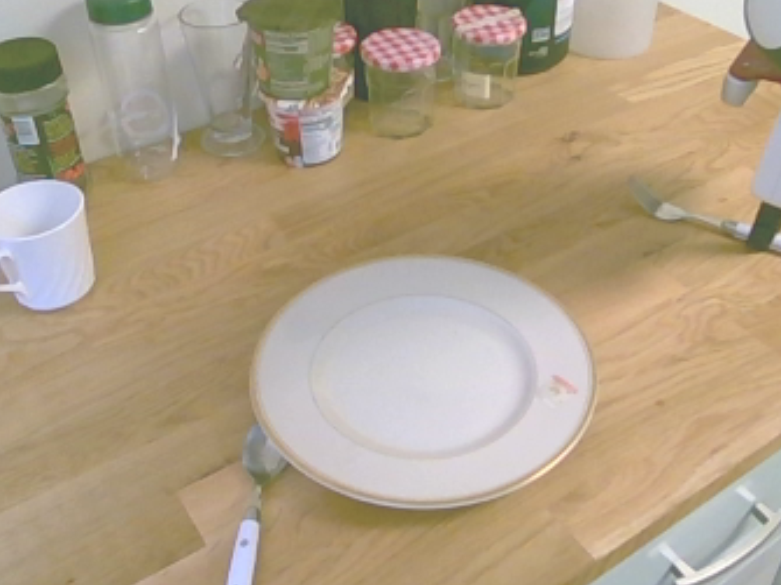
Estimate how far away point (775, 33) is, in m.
0.572
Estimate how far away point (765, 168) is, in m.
0.689
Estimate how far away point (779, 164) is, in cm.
68.2
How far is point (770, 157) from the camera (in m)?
0.684
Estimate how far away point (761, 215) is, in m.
0.800
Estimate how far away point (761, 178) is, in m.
0.694
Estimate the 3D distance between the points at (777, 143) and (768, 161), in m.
0.016
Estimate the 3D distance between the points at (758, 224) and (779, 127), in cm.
15.5
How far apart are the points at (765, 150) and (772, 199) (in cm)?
4.0
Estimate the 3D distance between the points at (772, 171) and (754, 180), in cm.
1.6
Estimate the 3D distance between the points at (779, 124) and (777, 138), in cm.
1.0
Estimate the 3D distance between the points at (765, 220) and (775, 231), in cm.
1.4
